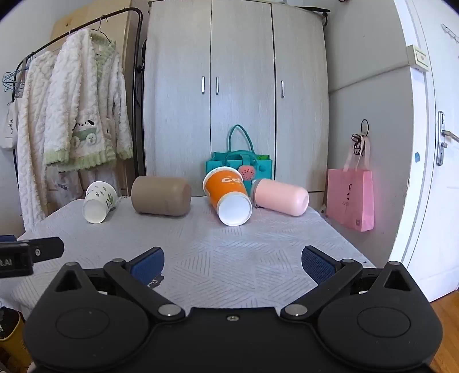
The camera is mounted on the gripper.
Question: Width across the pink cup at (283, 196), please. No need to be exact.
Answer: 6 centimeters

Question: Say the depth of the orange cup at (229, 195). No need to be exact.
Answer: 35 centimeters

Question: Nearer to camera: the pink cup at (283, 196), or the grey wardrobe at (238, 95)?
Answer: the pink cup

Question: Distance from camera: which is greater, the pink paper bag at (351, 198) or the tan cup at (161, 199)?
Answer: the pink paper bag

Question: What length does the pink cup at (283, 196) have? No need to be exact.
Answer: 12 centimeters

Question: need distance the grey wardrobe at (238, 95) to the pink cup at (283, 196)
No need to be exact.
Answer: 80 centimeters

